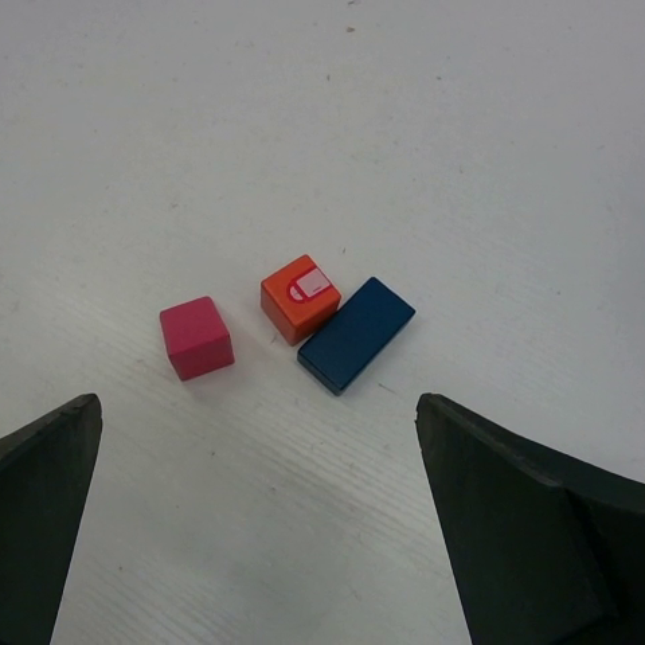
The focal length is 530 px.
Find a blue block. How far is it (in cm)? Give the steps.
Location: (335, 355)
Opposite edges: (314, 376), (395, 295)
Size in pixels = sqrt((395 - 314)**2 + (376 - 295)**2) = 115 px
True size ~ 6.0 cm
Depth = focal length * true size / size in pixels = 530 * 6.0 / 115 = 27.7 cm
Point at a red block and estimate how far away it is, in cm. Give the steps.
Location: (198, 343)
Opposite edges: (167, 347), (227, 327)
Size in pixels = sqrt((227 - 167)**2 + (347 - 327)**2) = 63 px
True size ~ 2.9 cm
Depth = focal length * true size / size in pixels = 530 * 2.9 / 63 = 24.4 cm
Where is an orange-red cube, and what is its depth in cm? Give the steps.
Location: (300, 298)
Opposite edges: (279, 270), (319, 326)
Size in pixels = sqrt((319 - 279)**2 + (326 - 270)**2) = 69 px
True size ~ 3.4 cm
Depth = focal length * true size / size in pixels = 530 * 3.4 / 69 = 26.1 cm
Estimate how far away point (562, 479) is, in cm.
8.4
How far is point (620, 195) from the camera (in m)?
0.31
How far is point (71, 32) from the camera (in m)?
0.36
